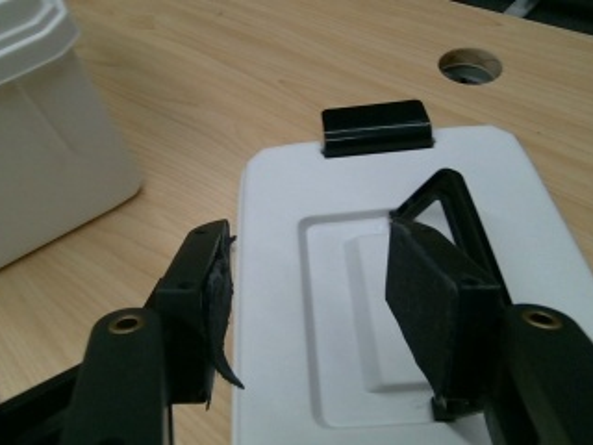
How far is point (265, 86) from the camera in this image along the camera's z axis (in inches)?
13.60

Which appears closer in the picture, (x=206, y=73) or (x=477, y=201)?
(x=477, y=201)

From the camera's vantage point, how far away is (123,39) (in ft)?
1.337

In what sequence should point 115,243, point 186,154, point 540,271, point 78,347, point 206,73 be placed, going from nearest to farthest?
1. point 540,271
2. point 78,347
3. point 115,243
4. point 186,154
5. point 206,73

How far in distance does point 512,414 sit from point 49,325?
25.1cm

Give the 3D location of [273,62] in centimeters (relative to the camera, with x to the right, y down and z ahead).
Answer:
(-2.1, -14.5, 36.4)

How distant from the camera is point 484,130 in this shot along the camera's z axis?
0.841 ft

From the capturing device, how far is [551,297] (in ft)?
0.644

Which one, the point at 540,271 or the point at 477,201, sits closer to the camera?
the point at 540,271

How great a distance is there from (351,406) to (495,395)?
119 millimetres

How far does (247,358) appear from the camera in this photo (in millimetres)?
189

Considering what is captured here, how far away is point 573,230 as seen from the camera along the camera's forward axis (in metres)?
0.244

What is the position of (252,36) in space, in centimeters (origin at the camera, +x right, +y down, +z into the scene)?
(-4.3, -18.2, 39.1)

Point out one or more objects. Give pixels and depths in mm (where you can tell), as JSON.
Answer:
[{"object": "black handle", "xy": [449, 210]}, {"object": "black latch", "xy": [375, 128], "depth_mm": 247}]

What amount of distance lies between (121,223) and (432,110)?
244mm

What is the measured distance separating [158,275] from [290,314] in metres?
0.097

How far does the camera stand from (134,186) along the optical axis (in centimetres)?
27.5

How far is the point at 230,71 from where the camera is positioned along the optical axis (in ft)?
1.188
